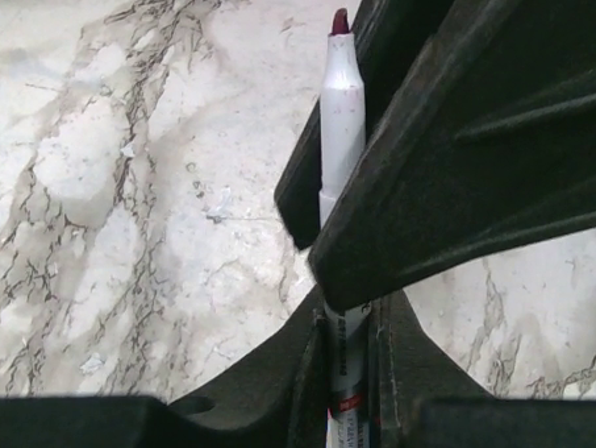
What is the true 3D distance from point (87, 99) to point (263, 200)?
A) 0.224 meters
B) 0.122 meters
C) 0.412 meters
B)
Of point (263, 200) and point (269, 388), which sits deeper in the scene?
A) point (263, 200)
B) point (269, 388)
A)
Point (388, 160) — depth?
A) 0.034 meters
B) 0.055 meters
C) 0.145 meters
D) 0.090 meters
D)
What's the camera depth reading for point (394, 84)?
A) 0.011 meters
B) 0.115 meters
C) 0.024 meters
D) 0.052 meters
B)
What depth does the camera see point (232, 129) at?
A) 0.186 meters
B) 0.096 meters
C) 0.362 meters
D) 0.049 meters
C)
